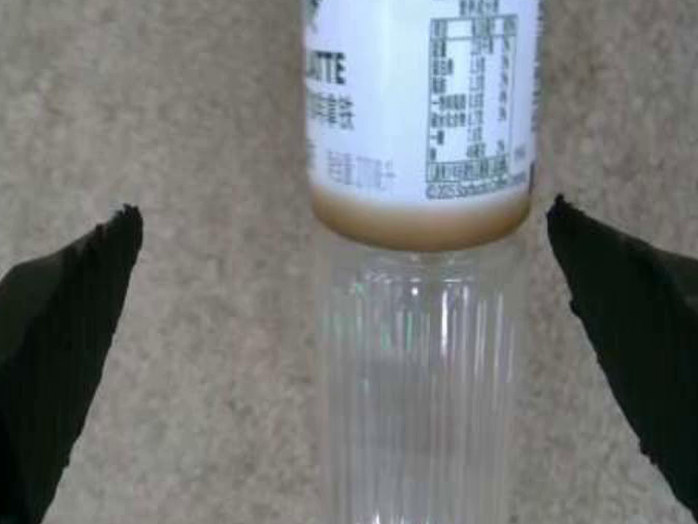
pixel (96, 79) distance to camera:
5.8 inches
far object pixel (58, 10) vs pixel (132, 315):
pixel (132, 315)
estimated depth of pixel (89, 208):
6.4 inches
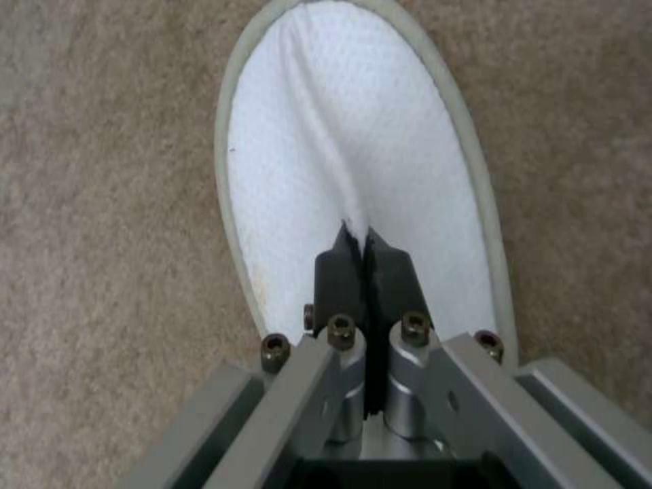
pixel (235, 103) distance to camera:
6.3 inches
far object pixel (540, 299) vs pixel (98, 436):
pixel (98, 436)
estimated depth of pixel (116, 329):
7.4 inches
